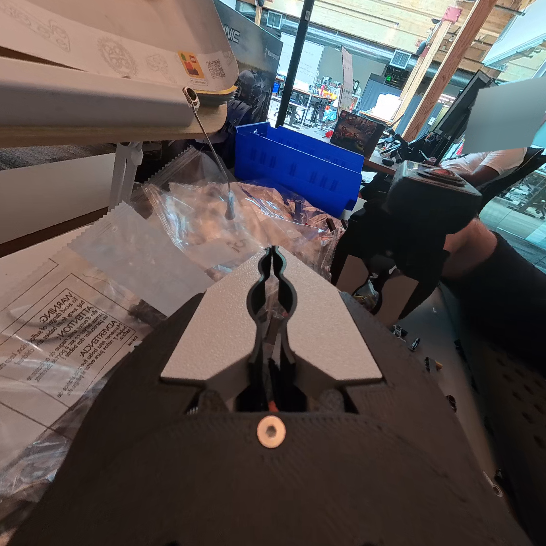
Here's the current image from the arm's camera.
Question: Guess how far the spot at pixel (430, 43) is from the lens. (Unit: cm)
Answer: 462.2 centimetres

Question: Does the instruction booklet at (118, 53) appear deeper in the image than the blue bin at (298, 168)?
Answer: no

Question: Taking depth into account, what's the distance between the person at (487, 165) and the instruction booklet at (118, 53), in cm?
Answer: 145.3 centimetres

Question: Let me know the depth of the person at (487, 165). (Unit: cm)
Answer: 104.6 centimetres

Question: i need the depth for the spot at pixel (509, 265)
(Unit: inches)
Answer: 10.4 inches

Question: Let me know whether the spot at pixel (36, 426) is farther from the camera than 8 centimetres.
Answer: yes

